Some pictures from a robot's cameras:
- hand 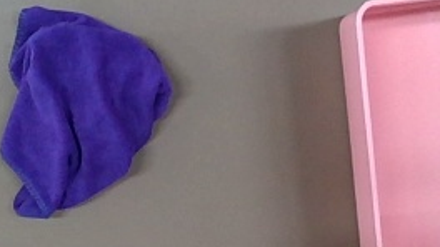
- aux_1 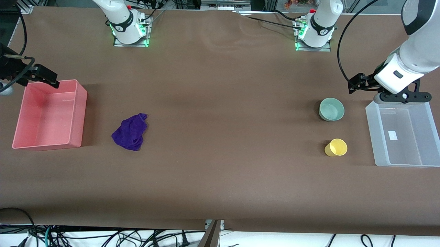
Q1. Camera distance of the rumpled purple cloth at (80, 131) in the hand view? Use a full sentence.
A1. The camera's distance to the rumpled purple cloth at (80, 131) in the hand view comes out to 561 mm.

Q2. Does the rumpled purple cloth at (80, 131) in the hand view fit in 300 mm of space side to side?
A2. yes

